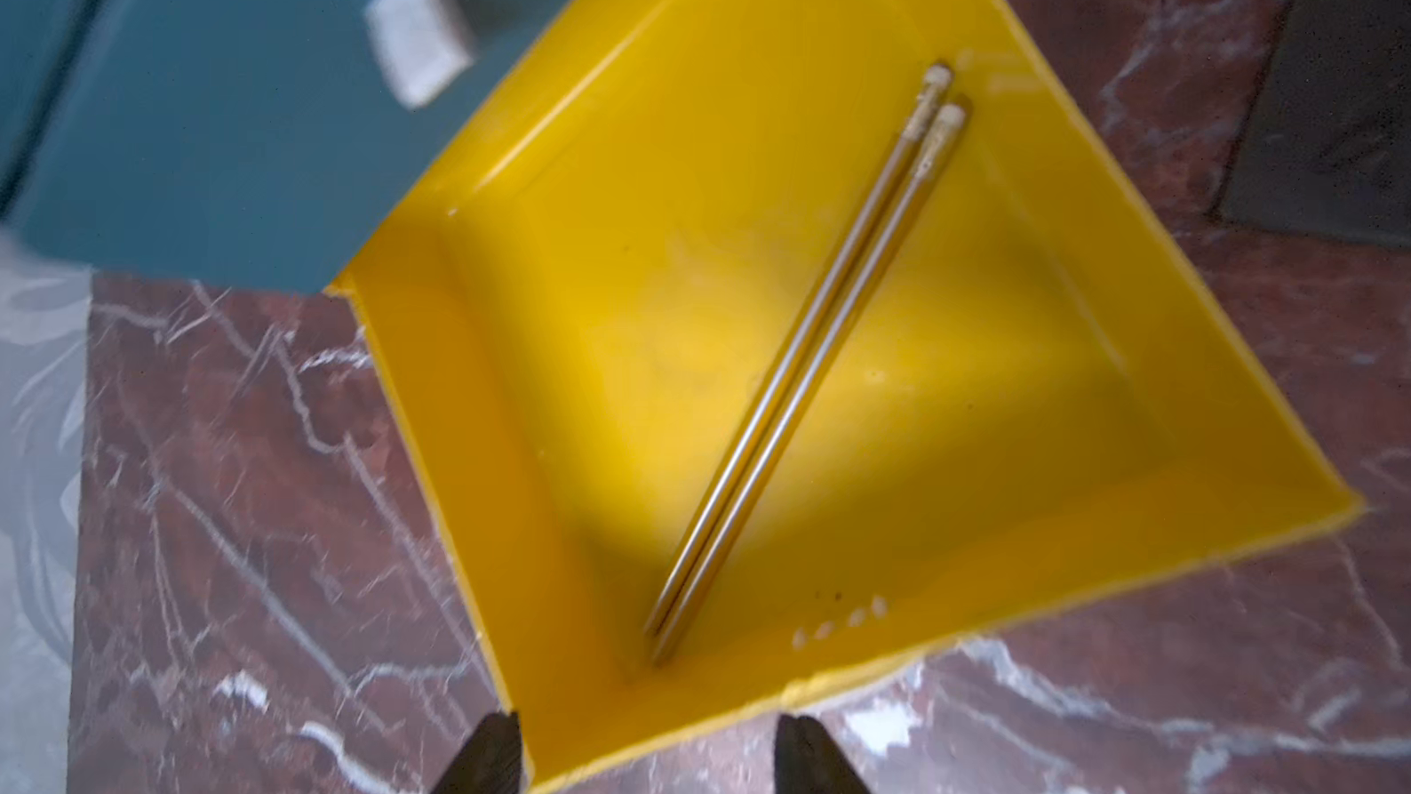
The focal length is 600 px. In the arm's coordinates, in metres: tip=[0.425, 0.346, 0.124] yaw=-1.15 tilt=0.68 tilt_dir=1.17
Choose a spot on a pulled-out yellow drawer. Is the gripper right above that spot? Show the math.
Pulled-out yellow drawer: pixel (641, 340)
Going straight down, the gripper lands at: (815, 572)
Gap right in the picture ≈ -0.062 m
Gap up in the picture ≈ 0.070 m
Picture right, in the arm's axes = (cos(yaw), sin(yaw)) = (cos(-1.15), sin(-1.15)) = (0.408, -0.913)
Picture up, in the arm's axes = (-sin(yaw), cos(yaw)) = (0.913, 0.408)
Move = gap right × picture right + gap up × picture up = -0.062 × (0.408, -0.913) + 0.070 × (0.913, 0.408) = (0.039, 0.085) m
Target = tip + move = (0.425, 0.346) + (0.039, 0.085) = (0.464, 0.431) m
Length of the move = √(0.039² + 0.085²) = 0.094 m
Lined up (within 0.02 m)? 0.094 ≥ 0.02, so no
